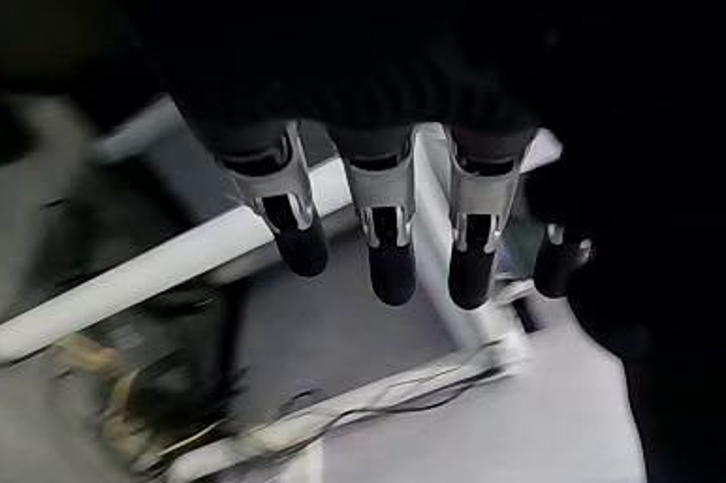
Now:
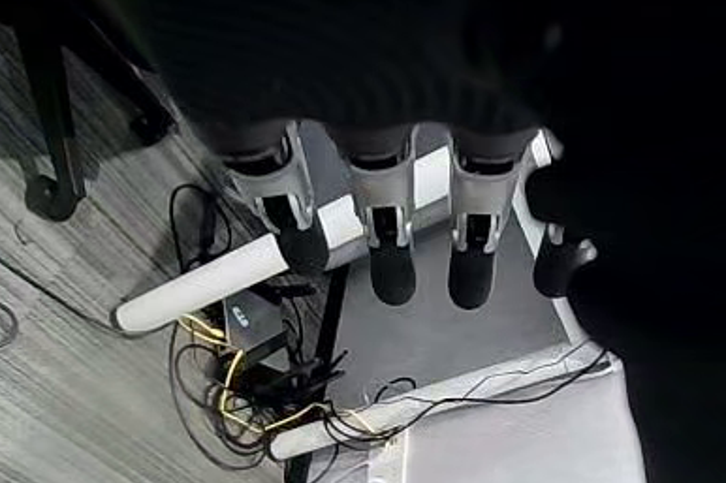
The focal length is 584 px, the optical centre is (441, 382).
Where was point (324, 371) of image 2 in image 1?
[223, 388]
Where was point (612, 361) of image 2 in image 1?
[506, 366]
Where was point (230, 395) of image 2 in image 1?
[117, 422]
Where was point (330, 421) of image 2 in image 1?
[235, 439]
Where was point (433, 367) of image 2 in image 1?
[337, 379]
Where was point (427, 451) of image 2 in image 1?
[336, 463]
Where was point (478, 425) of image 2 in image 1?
[384, 430]
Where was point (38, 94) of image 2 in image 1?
out of view
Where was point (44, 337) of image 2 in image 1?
out of view
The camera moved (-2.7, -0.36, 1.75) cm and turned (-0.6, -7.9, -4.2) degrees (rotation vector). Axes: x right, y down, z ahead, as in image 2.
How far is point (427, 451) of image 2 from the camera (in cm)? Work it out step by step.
Same point in image 1: (336, 463)
Lens distortion: small
Without the rotation = (336, 463) rotated by (0.6, 7.9, 4.2) degrees = (412, 451)
Disparity in x = 412 - 427 = -15 px
Pixels from centre = 412 - 441 = -29 px
Depth = (focal length * move right - pixels from centre * move ahead) / disparity = (584 * (-2.7) - (-29) * 1.75) / (-15) = (-1576.8 - (-50.75)) / (-15) = -1526.05 / (-15) = 101.7 cm
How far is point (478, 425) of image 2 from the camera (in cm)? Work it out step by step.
Same point in image 1: (384, 430)
Lens distortion: small
Without the rotation = (384, 430) rotated by (0.6, 7.9, 4.2) degrees = (462, 422)
Disparity in x = 462 - 478 = -16 px
Pixels from centre = 462 - 441 = 21 px
Depth = (focal length * move right - pixels from centre * move ahead) / disparity = (584 * (-2.7) - 21 * 1.75) / (-16) = (-1576.8 - 36.75) / (-16) = -1613.55 / (-16) = 100.8 cm
